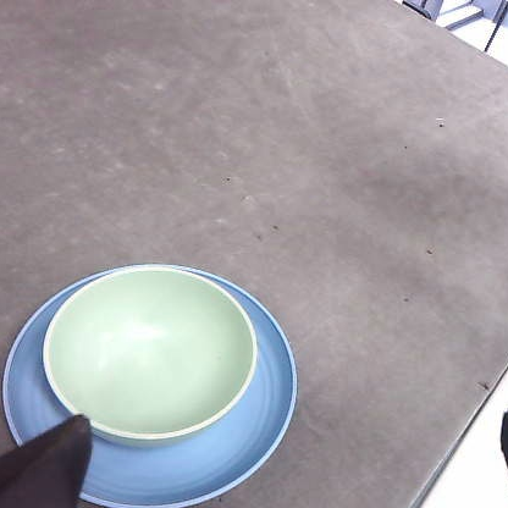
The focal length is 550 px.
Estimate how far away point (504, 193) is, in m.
0.689
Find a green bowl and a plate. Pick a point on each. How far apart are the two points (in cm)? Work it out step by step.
Green bowl: at (149, 351), depth ≈ 42.6 cm
Plate: at (185, 473), depth ≈ 37.4 cm
Gap in the image plane ≈ 8.6 cm
Depth gap = 42.6 − 37.4 = 5.2 cm
Distance = √(gap in the image plane² + depth gap²) = √(8.6² + 5.2²) = 10.0 cm
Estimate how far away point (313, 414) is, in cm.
43.3
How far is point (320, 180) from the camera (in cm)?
62.2
